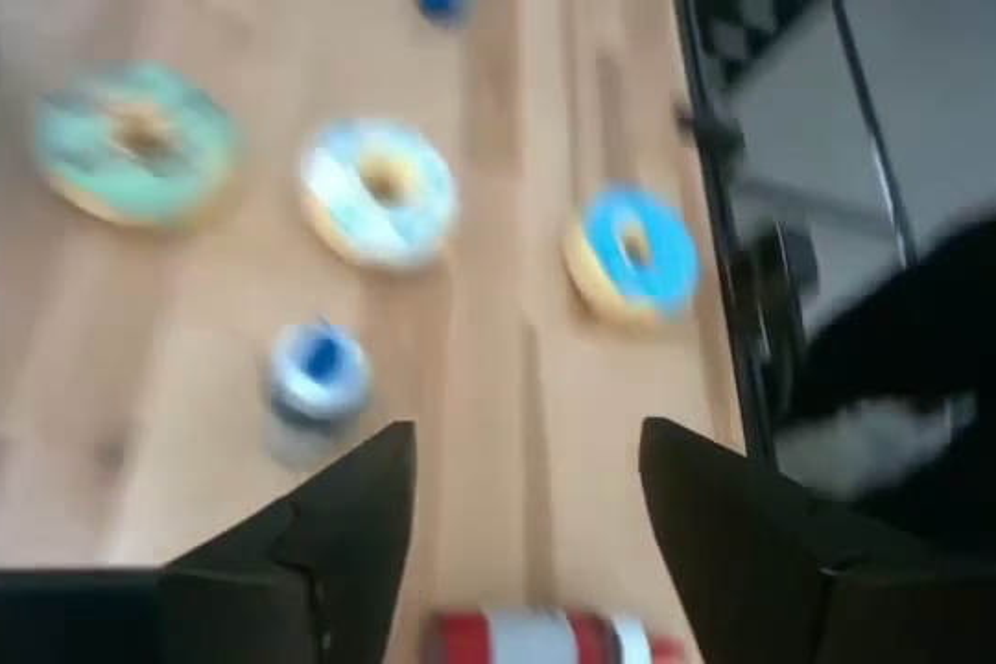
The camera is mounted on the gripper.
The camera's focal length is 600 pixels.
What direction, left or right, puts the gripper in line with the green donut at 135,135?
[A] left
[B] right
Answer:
A
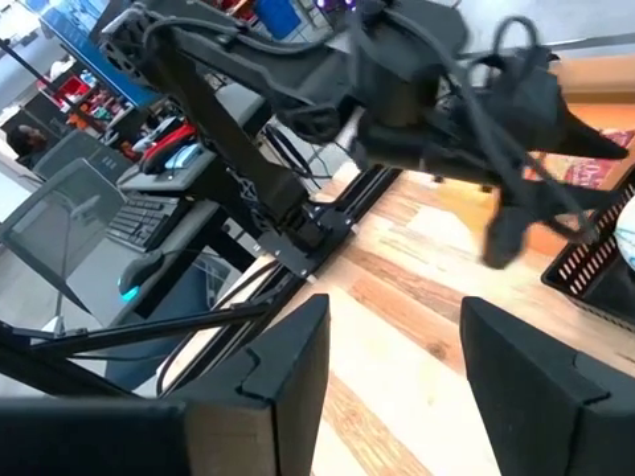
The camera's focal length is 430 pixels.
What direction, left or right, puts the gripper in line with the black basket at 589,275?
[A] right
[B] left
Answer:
A
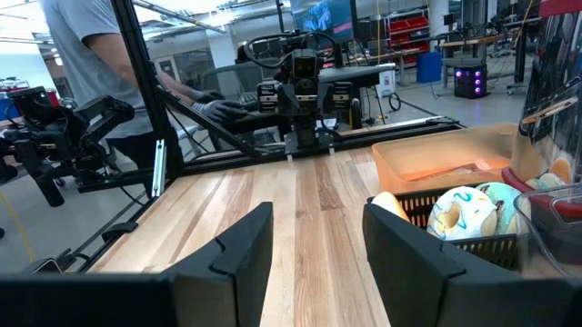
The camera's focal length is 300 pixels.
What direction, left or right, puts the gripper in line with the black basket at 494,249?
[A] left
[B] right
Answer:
B
